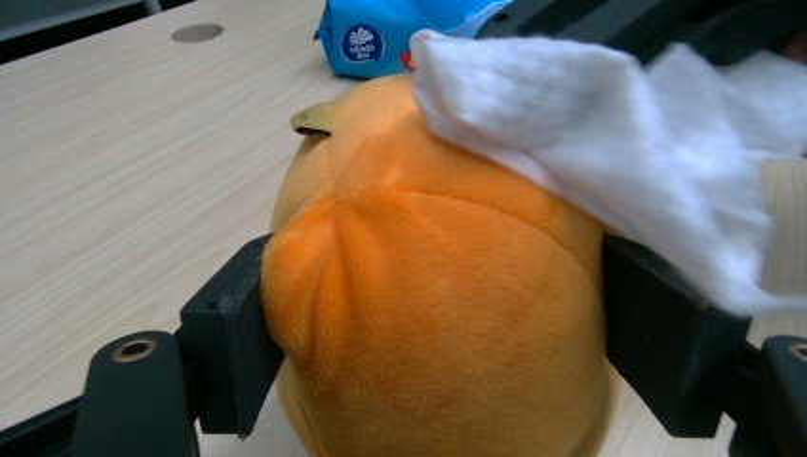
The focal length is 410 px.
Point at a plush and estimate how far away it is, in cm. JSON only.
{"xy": [433, 278], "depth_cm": 6.7}
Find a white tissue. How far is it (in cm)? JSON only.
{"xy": [646, 141], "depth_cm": 6.7}
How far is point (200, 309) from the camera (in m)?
0.067
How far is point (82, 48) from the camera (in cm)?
39.0
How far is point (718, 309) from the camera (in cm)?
6.1
